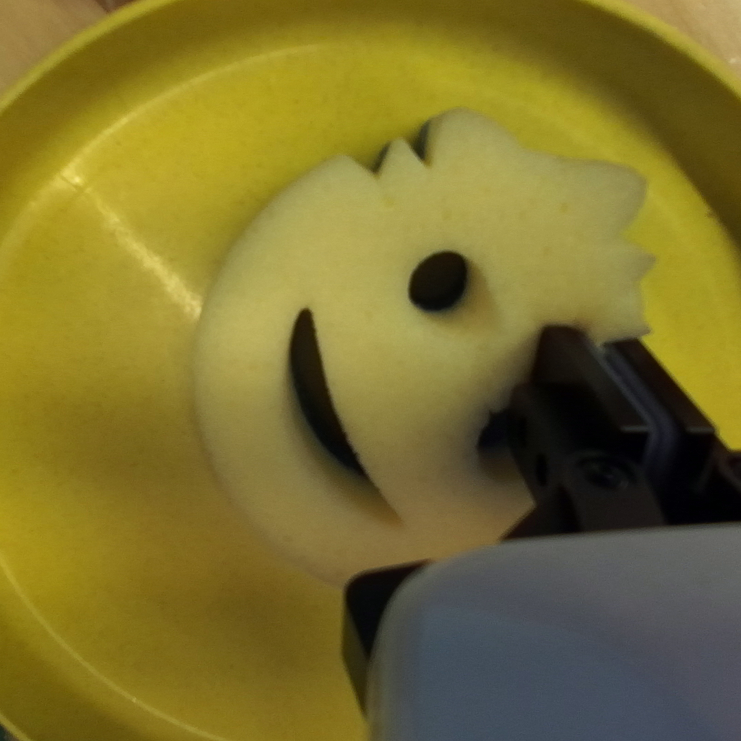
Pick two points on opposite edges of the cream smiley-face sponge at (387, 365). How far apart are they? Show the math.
True span ≈ 10.6 cm
Edges: (271, 543), (530, 149)
Span in pixels = √((530 − 271)² + (543 − 149)²) = 472 px
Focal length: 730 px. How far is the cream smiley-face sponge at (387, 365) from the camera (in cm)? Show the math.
Depth = focal length × true span ÷ span in pixels = 730 × 10.6 ÷ 472 = 16.4 cm
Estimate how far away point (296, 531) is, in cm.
17.6
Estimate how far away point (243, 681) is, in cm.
23.3
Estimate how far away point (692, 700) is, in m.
0.063
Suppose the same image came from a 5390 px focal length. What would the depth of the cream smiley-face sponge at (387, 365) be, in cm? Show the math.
Depth = focal length × true span ÷ span in pixels = 5390 × 10.6 ÷ 472 = 121.0 cm
